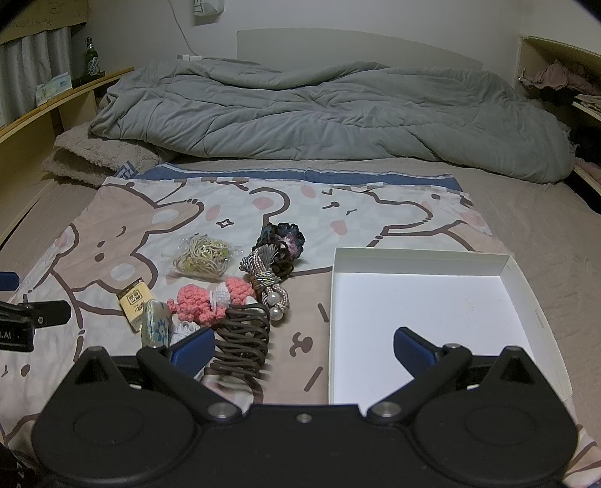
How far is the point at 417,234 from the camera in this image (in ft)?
1.656

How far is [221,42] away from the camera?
0.943m

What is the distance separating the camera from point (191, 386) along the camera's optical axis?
6.2 centimetres

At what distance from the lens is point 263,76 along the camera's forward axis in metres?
0.918

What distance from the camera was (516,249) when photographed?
0.502 m

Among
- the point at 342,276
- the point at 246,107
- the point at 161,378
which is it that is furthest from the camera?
the point at 246,107

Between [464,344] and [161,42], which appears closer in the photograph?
[464,344]

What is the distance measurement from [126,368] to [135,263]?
0.460m

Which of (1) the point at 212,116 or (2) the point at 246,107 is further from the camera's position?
(2) the point at 246,107

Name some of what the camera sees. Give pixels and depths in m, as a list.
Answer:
- empty white box [431, 300]: 0.391 m

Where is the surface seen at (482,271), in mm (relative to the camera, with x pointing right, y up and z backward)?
(306, -19, -419)

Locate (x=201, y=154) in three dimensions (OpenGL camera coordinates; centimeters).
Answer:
(-32.0, 32.2, -76.5)

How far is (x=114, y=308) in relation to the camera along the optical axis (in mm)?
371

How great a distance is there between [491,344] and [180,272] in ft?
1.614

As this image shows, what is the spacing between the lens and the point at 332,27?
90.3cm

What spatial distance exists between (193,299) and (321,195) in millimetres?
366

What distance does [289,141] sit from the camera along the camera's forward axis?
2.479 feet

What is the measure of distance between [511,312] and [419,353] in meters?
0.395
